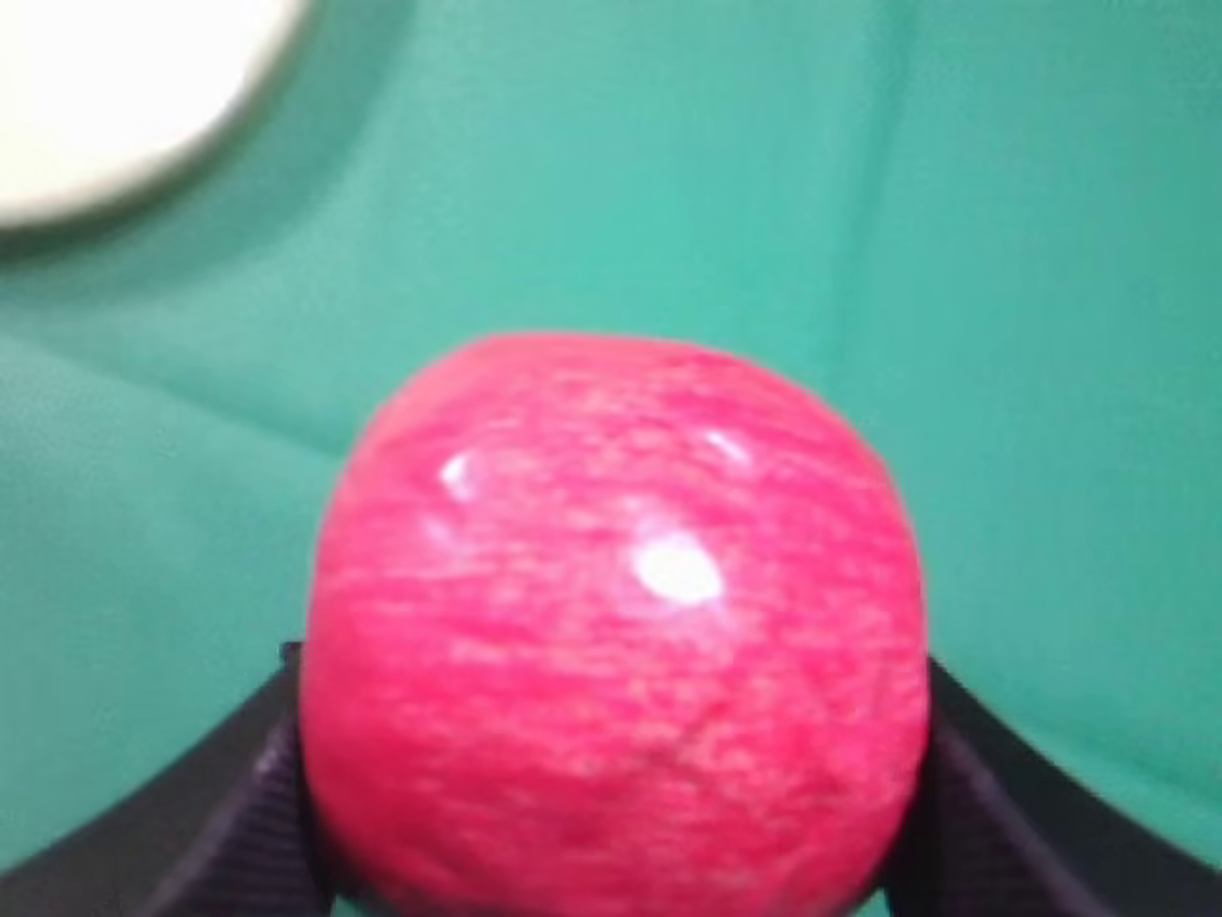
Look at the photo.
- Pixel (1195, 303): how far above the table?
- 0mm.
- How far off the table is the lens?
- 236mm.
